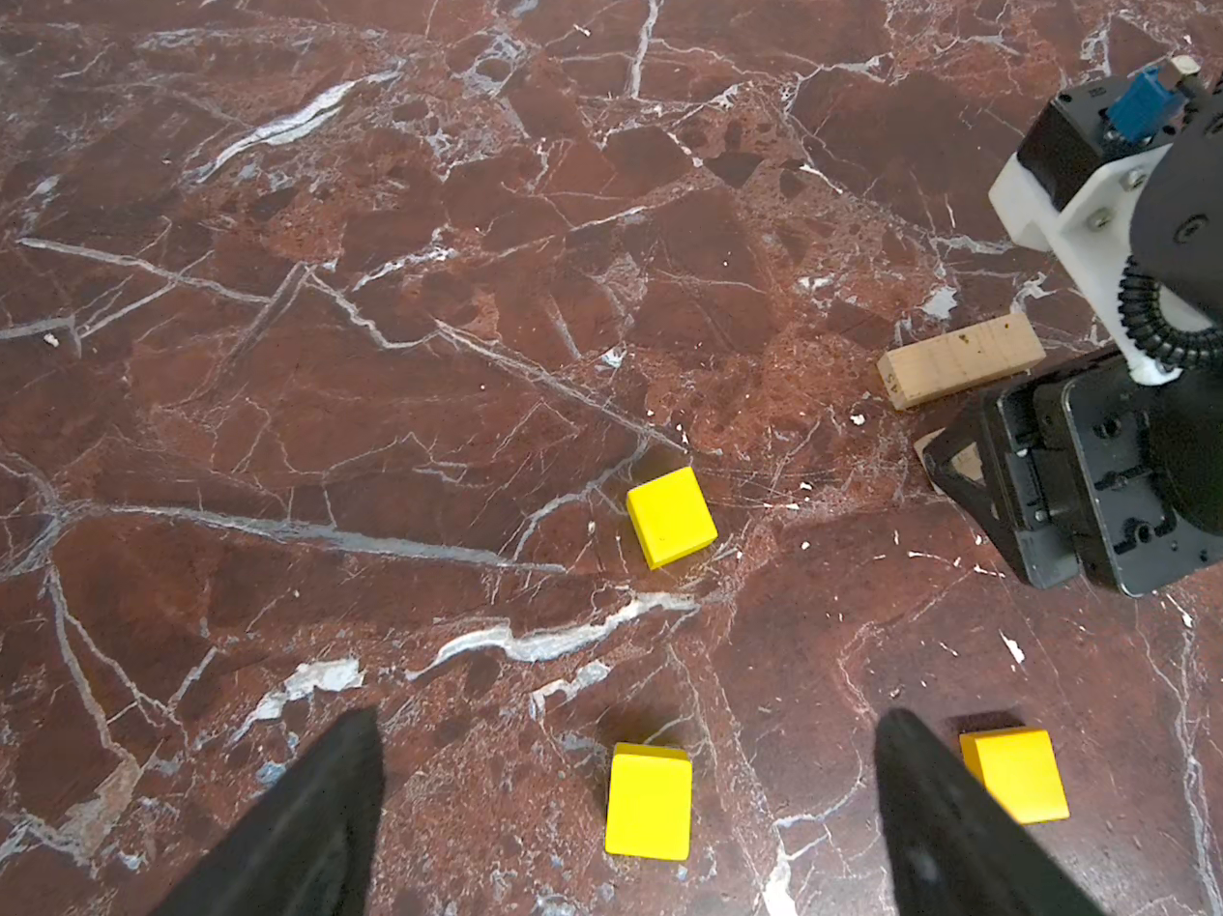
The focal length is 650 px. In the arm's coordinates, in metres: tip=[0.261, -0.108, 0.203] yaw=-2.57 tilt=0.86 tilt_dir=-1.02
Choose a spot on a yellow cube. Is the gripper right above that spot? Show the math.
Yellow cube: at (648, 801)
Where the gripper would land: (620, 700)
Offset right in the picture ~ 0.010 m
Offset up in the picture ~ -0.031 m
Picture right, in the arm's axes = (cos(yaw), sin(yaw)) = (cos(-2.57), sin(-2.57)) = (-0.841, -0.541)
Picture up, in the arm's axes = (-sin(yaw), cos(yaw)) = (0.541, -0.841)
Move = offset right * picture right + offset up * picture up = 0.010 * (-0.841, -0.541) + (-0.031) * (0.541, -0.841) = (-0.025, 0.021) m
Target = tip + move = (0.261, -0.108) + (-0.025, 0.021) = (0.236, -0.087) m
Length of the move = sqrt((-0.025)**2 + 0.021**2) = 0.033 m
Lined up (within 0.02 m)? 0.033 >= 0.02, so no
